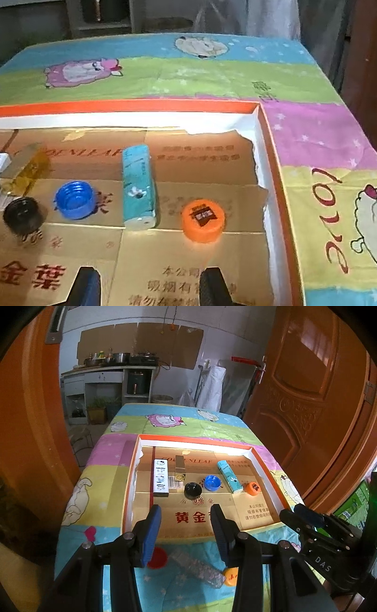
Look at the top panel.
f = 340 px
Q1. Say the depth of the surface at (x=1, y=290). Answer in centimetres.
A1. Approx. 19 cm

Q2. Tell me the distance from the viewpoint to the cartoon-print cloth at pixel (x=342, y=153). Answer in centimetres.
A2. Approx. 32 cm

Q3. Let me know the depth of the surface at (x=317, y=36). Answer in centimetres.
A3. Approx. 147 cm

